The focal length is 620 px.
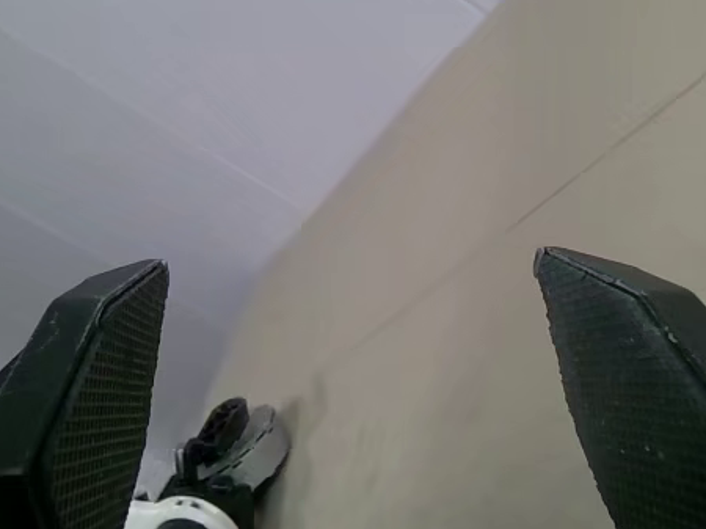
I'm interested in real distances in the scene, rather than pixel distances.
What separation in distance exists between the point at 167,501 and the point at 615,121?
0.344 m

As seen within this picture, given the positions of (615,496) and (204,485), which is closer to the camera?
(615,496)

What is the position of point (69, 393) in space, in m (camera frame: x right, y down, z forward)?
(-0.030, 0.014, 0.064)

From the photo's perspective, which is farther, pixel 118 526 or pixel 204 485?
pixel 204 485

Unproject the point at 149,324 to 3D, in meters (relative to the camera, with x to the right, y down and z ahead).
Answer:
(-0.031, 0.009, 0.093)

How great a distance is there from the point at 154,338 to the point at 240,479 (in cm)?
36.4

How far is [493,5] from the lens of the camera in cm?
63.0

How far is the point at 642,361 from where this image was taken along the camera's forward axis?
0.252ft

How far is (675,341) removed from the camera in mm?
73

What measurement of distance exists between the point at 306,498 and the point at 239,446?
0.195 feet

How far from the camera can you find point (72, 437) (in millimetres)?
63

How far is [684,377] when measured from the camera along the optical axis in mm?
70

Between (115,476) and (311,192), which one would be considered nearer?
(115,476)

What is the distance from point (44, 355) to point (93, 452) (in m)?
0.012

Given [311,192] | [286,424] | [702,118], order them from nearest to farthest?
1. [702,118]
2. [286,424]
3. [311,192]

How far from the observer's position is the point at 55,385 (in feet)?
0.206

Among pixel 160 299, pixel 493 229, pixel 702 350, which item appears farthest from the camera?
pixel 493 229

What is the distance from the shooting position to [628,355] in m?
0.080

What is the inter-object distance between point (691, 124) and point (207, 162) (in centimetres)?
69.4

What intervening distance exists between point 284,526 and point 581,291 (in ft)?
1.285

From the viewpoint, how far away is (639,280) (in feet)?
0.274

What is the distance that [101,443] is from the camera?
2.77 inches

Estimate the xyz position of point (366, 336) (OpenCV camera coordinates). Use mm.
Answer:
(9, 53, 466)
